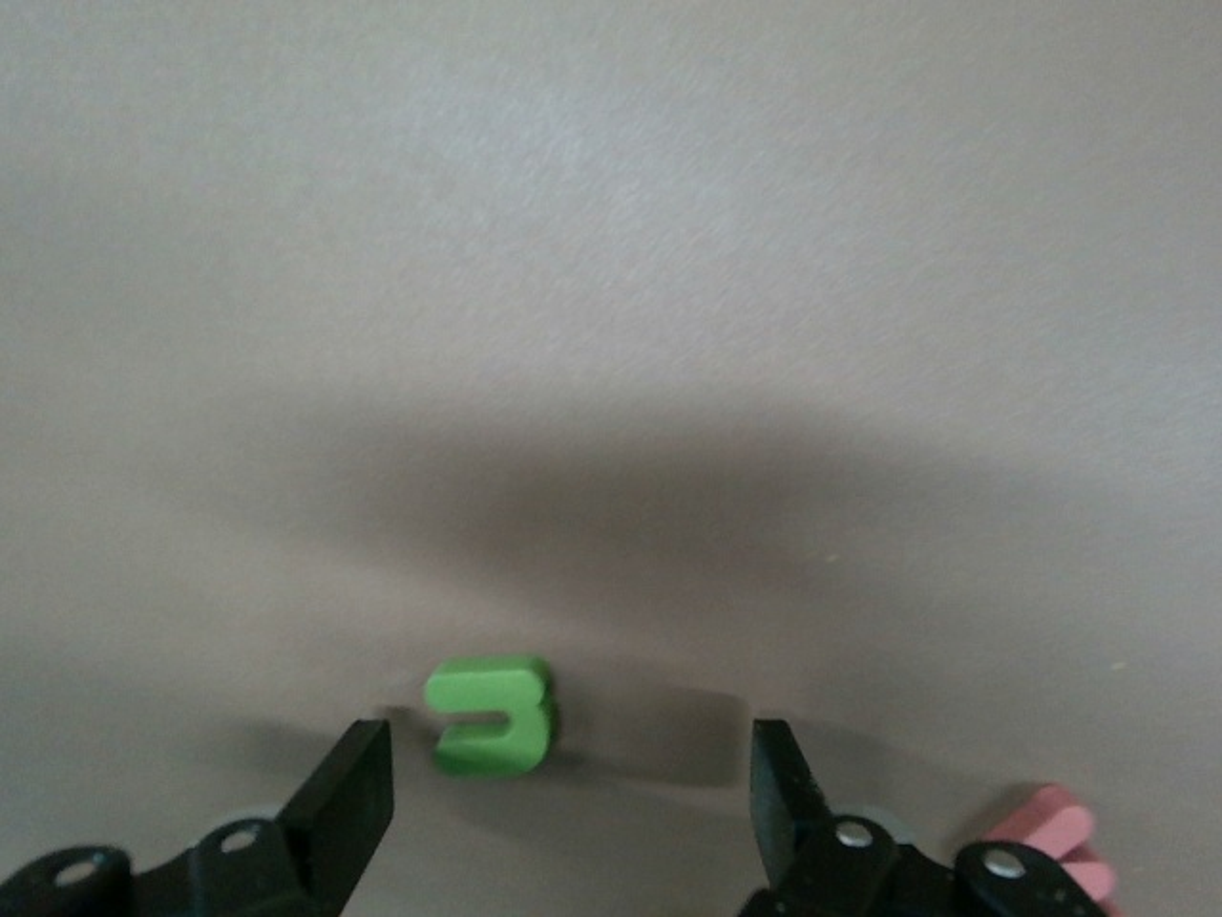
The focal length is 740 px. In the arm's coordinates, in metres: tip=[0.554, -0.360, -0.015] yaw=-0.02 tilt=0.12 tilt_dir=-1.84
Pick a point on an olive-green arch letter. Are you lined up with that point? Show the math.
Olive-green arch letter: at (533, 723)
Going straight down, the gripper lands at: (570, 746)
Error right in the picture ≈ -0.006 m
Error up in the picture ≈ 0.013 m
Picture right, in the arm's axes = (cos(yaw), sin(yaw)) = (cos(-0.02), sin(-0.02)) = (1.000, -0.020)
Picture up, in the arm's axes = (-sin(yaw), cos(yaw)) = (0.020, 1.000)
Move = error right × picture right + error up × picture up = -0.006 × (1.000, -0.020) + 0.013 × (0.020, 1.000) = (-0.006, 0.013) m
New position = tip + move = (0.554, -0.360) + (-0.006, 0.013) = (0.548, -0.347) m
Distance to move = √((-0.006)² + 0.013²) = 0.014 m
Lined up (within 0.02 m)? 0.014 < 0.02, so yes
